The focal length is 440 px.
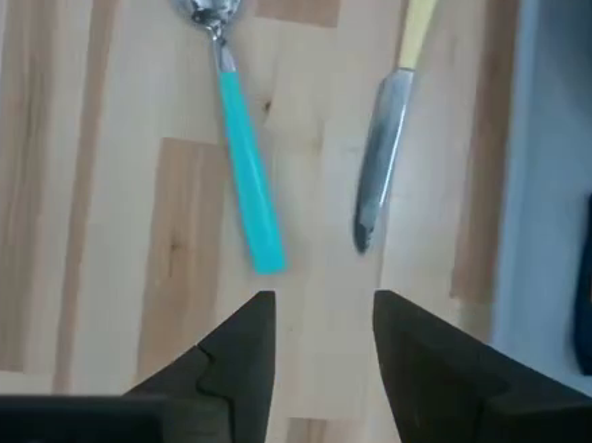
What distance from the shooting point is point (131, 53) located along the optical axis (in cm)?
23.3

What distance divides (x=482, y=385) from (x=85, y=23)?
0.824 feet

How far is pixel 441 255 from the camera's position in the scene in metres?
0.257

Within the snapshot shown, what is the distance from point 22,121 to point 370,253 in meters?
0.200

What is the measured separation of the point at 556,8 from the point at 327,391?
259 millimetres

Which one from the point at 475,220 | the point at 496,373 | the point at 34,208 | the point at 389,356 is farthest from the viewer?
the point at 475,220

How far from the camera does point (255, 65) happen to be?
0.242m

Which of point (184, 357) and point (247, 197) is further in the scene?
point (247, 197)

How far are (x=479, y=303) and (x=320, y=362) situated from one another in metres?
0.101

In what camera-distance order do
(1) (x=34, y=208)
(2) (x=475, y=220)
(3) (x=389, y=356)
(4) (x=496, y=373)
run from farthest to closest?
(2) (x=475, y=220), (1) (x=34, y=208), (3) (x=389, y=356), (4) (x=496, y=373)

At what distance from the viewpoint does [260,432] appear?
0.260 ft

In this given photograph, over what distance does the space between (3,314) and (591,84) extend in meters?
0.358

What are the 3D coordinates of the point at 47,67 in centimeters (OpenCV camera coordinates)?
(-13.0, -8.1, 22.7)

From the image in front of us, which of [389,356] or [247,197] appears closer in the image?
[389,356]

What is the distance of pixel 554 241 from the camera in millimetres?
265

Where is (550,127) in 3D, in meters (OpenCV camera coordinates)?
(0.150, -0.055, 0.263)

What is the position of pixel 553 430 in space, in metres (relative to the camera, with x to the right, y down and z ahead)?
(0.027, 0.022, 0.046)

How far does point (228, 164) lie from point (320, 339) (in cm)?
11.1

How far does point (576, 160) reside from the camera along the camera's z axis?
0.873 ft

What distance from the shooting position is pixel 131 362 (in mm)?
234

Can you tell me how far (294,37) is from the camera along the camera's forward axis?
0.244 metres

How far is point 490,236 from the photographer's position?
0.261 m

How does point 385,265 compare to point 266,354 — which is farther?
point 385,265
